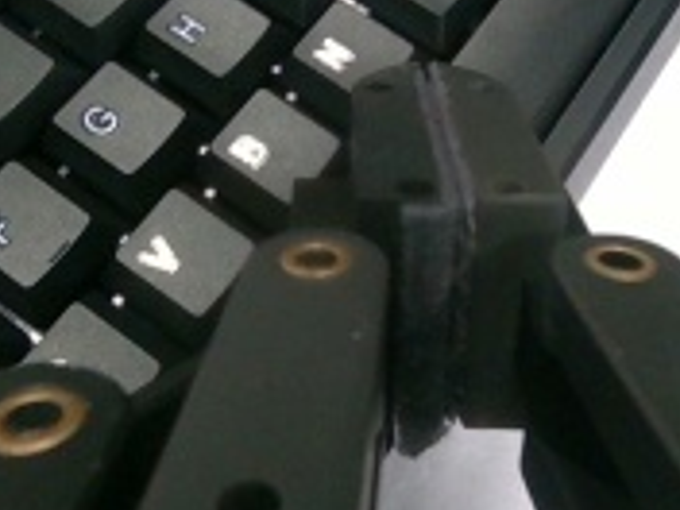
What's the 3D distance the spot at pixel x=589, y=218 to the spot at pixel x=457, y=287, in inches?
2.2 in

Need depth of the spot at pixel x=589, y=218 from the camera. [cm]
13.3 cm

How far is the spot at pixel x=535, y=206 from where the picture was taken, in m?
0.082 m

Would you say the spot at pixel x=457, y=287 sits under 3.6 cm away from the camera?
nope

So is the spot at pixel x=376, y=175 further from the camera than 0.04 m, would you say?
yep

